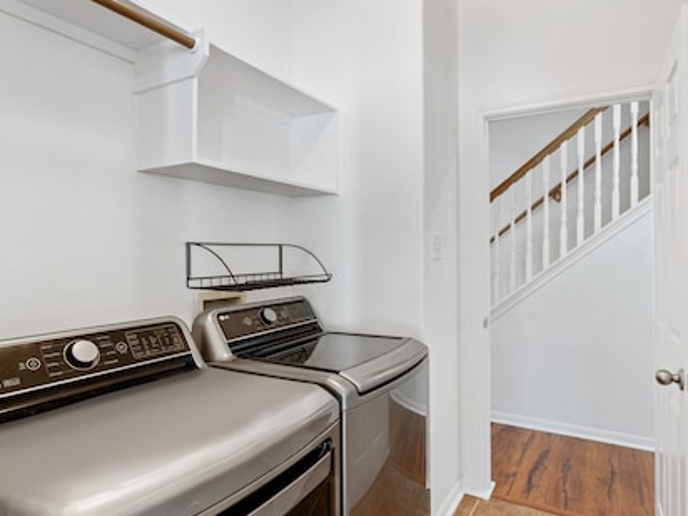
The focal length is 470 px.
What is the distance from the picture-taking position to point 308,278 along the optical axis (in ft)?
6.77

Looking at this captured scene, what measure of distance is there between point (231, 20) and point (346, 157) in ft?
2.29

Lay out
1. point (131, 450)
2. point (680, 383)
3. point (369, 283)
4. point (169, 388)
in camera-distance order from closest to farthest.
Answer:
point (131, 450)
point (169, 388)
point (680, 383)
point (369, 283)

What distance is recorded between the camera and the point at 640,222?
2.94 m

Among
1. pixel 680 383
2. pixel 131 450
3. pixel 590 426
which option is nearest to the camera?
pixel 131 450

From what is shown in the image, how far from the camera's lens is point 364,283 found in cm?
197

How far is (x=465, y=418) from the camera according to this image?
237 cm

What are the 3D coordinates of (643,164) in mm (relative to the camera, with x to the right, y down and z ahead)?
(2217, -686, 3418)

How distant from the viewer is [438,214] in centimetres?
209

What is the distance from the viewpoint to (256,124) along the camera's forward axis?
1.93 meters

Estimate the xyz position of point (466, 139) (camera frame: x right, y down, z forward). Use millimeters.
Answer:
(630, -602, 2391)

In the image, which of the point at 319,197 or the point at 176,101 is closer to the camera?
the point at 176,101

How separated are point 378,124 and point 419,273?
65cm

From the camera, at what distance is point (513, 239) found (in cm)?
358

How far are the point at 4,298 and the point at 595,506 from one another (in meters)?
2.57

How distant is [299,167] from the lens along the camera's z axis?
6.94 feet

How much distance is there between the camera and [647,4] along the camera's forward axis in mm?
2020

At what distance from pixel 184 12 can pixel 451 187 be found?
1.34m

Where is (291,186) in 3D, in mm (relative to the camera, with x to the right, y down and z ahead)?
(-195, -267, 1767)

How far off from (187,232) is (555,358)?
103 inches

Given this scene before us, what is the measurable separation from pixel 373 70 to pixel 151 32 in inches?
37.7

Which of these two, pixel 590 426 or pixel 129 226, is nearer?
pixel 129 226
